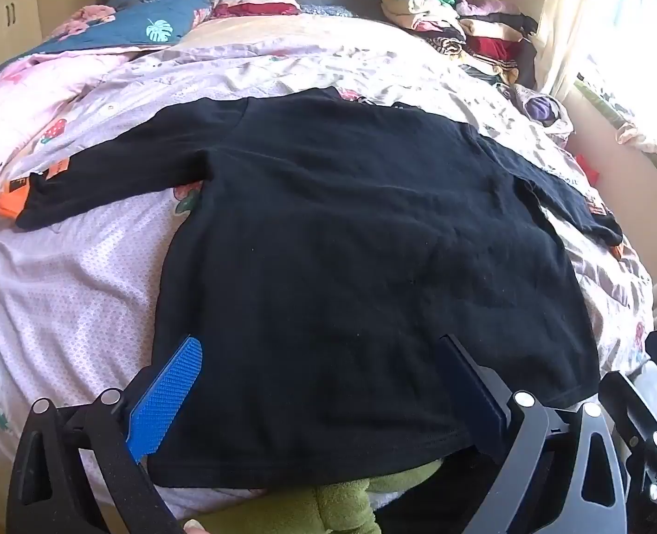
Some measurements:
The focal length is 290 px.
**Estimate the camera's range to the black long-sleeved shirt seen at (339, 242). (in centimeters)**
22.3

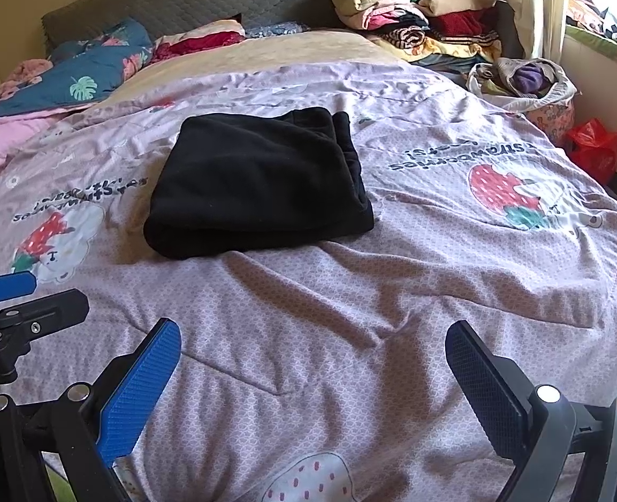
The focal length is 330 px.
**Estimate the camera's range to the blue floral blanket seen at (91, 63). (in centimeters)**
88.7

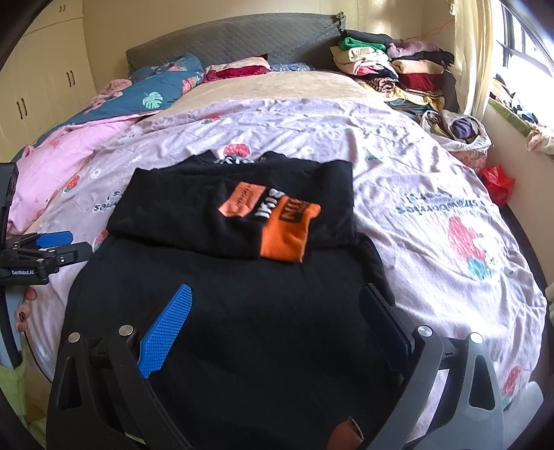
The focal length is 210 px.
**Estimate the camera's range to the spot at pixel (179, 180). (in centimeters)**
32.2

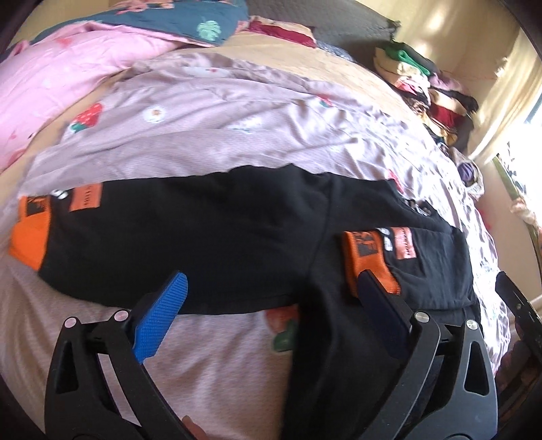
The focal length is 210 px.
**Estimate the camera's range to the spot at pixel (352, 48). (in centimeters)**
126.9

